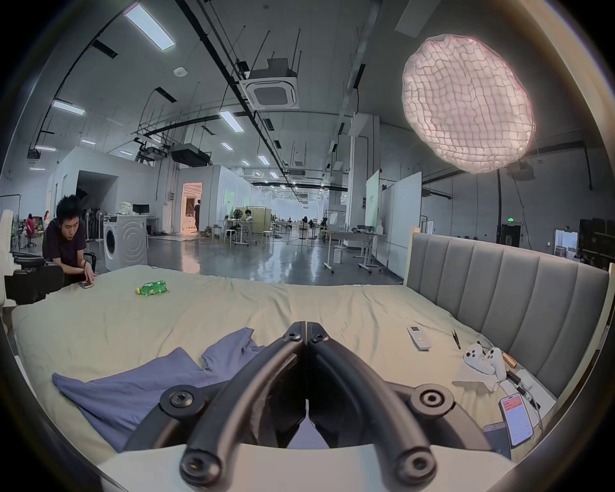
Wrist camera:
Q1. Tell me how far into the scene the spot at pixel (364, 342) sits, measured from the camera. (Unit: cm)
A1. about 51.4 centimeters

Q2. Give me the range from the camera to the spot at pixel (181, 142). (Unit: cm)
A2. about 544.9 centimeters

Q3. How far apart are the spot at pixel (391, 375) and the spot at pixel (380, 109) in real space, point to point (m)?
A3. about 6.861 meters

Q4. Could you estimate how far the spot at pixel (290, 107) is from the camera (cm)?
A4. about 309.5 centimeters

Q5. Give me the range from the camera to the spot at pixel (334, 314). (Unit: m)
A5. about 0.704 meters

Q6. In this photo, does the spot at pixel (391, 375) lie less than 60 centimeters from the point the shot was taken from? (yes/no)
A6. yes

